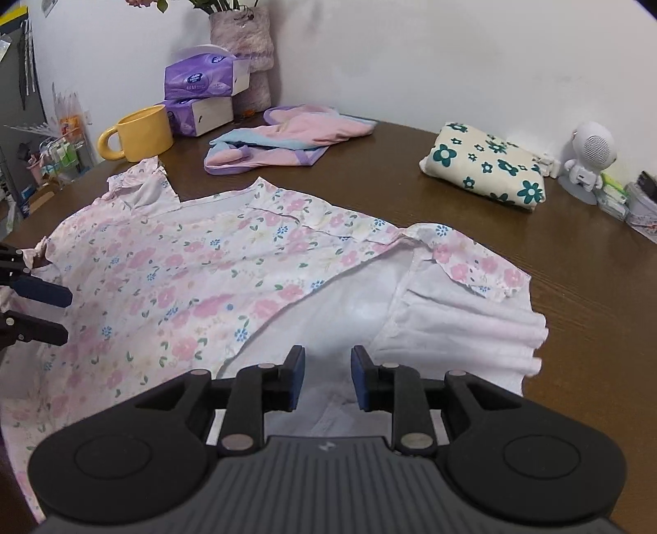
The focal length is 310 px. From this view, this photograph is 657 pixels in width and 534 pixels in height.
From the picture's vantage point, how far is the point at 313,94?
1.864ft

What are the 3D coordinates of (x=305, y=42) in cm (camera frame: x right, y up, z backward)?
(-4.7, 48.5, -49.2)

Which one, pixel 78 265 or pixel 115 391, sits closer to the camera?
pixel 115 391

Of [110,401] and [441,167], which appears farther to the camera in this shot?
[441,167]

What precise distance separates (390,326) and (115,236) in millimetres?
283

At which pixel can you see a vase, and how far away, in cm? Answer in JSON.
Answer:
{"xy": [244, 37], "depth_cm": 43.5}

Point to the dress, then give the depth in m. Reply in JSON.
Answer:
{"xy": [172, 279], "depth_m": 0.222}

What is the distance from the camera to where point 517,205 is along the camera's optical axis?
30.4cm

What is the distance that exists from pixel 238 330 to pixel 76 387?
134 mm

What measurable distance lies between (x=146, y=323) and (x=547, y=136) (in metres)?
0.618

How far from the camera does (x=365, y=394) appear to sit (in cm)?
9.0

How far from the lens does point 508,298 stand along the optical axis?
0.203 m

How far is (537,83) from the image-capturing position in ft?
1.125

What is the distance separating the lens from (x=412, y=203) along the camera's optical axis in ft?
1.016

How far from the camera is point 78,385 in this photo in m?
0.154

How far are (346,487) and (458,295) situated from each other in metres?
0.189

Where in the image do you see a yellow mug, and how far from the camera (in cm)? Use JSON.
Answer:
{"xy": [139, 134], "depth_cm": 39.5}

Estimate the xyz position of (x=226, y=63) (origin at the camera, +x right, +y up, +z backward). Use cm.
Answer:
(-16.5, 35.0, -39.1)

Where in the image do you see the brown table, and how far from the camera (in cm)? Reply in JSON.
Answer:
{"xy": [410, 214], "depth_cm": 29.7}

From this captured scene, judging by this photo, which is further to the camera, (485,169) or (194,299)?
(485,169)

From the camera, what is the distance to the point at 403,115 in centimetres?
51.3
